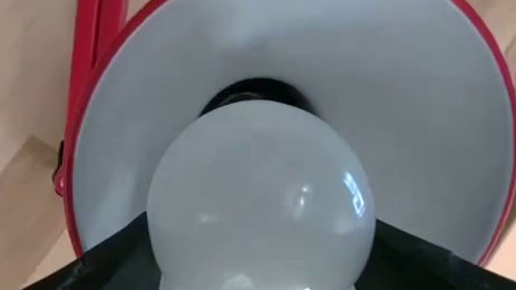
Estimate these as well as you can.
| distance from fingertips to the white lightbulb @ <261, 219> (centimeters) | 3.1 |
